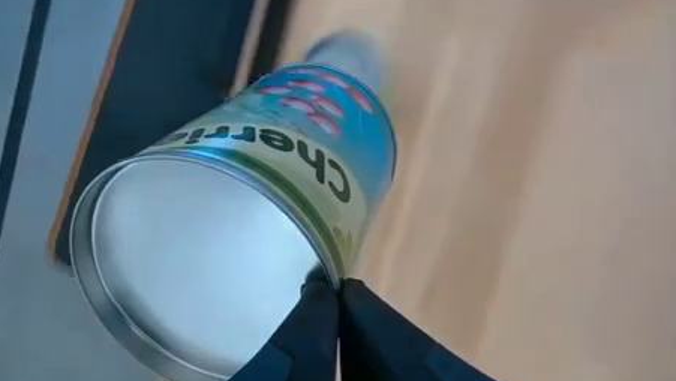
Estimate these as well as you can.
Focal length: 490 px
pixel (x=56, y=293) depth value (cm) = 147.2
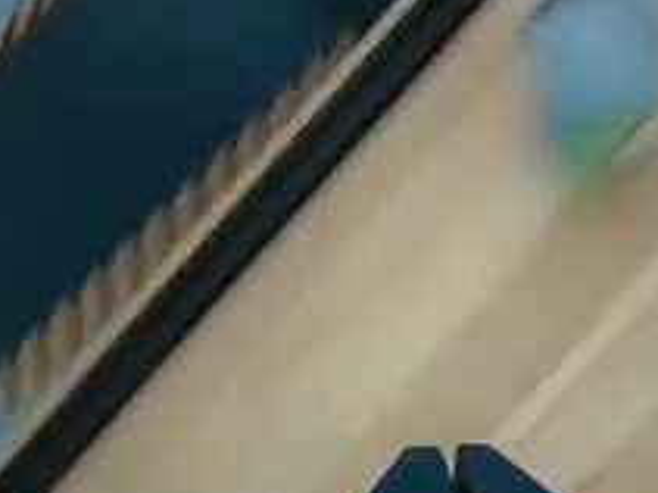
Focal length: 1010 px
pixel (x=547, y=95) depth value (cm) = 40.8
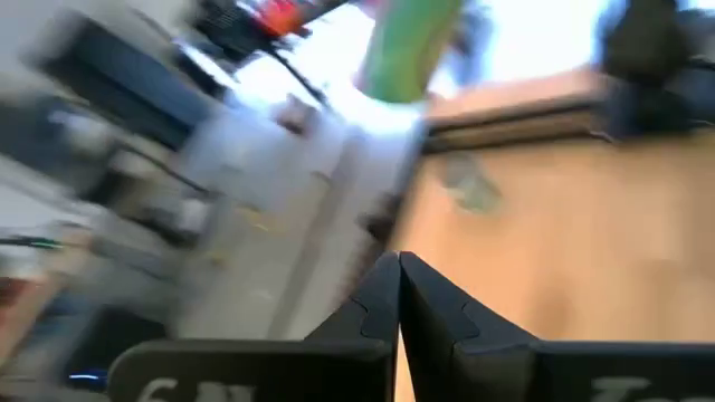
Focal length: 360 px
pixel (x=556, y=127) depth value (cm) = 58.9
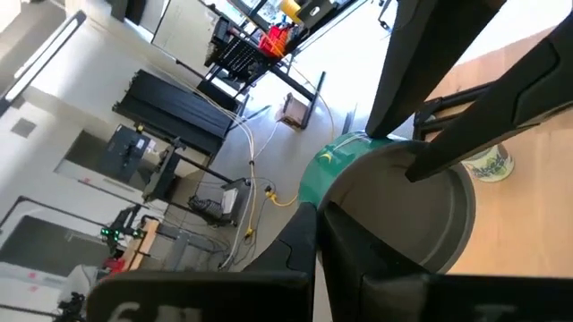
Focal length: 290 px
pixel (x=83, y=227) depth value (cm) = 391.2
